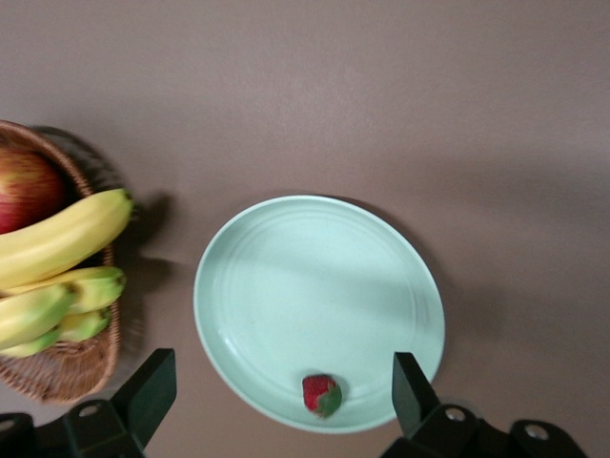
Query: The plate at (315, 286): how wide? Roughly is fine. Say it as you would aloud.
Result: One hundred ninety-seven millimetres
